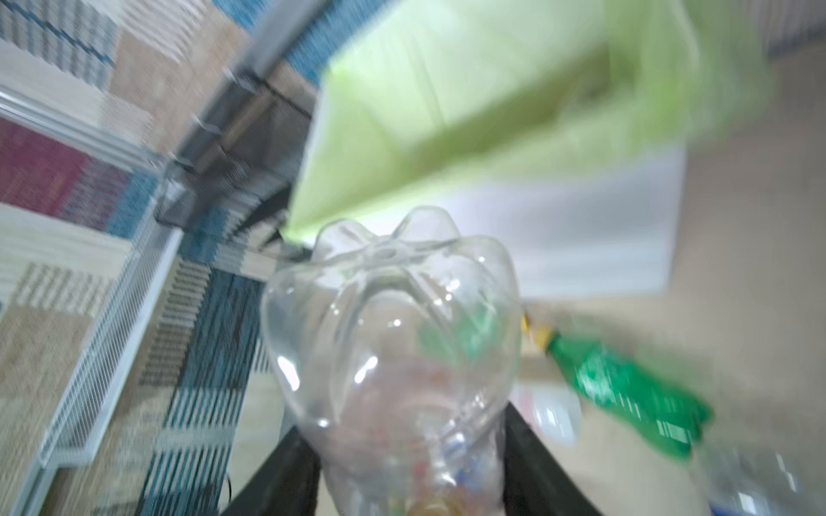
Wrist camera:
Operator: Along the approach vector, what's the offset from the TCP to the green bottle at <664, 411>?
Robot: Around 113 mm forward.
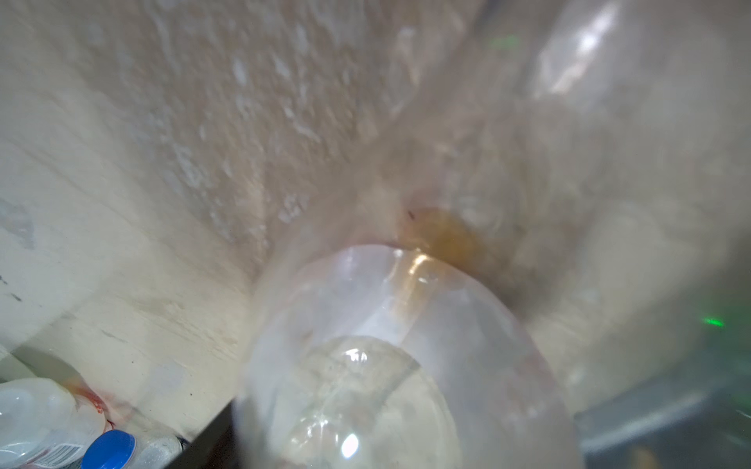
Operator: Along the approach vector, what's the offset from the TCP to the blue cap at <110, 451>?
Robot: Around 65 mm forward.
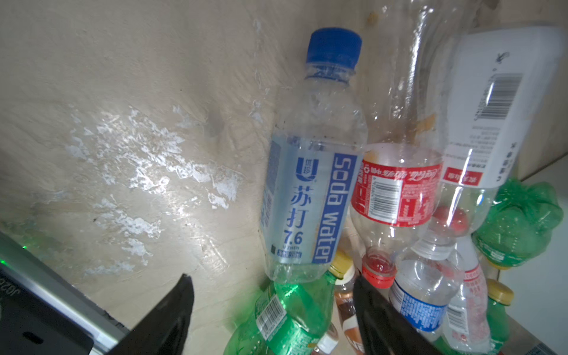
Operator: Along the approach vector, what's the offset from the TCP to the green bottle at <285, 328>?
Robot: Around 29 mm forward.
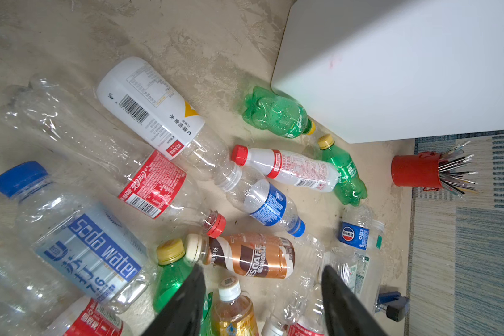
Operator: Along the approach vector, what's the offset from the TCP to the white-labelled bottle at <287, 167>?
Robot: Around 236 mm forward.
